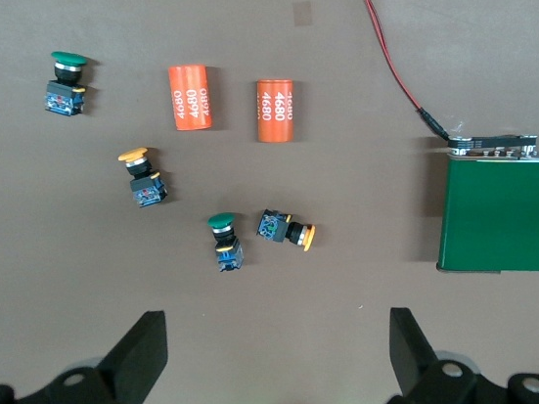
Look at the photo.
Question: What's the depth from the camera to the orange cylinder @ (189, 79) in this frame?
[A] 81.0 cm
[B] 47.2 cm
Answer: B

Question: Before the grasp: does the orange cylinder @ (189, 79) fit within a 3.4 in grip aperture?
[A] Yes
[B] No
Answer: A

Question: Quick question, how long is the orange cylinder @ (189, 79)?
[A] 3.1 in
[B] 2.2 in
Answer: A

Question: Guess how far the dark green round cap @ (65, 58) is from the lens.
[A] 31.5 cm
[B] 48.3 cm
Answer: B

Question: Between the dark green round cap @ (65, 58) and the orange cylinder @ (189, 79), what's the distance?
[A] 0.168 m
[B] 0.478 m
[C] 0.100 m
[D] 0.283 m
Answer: A

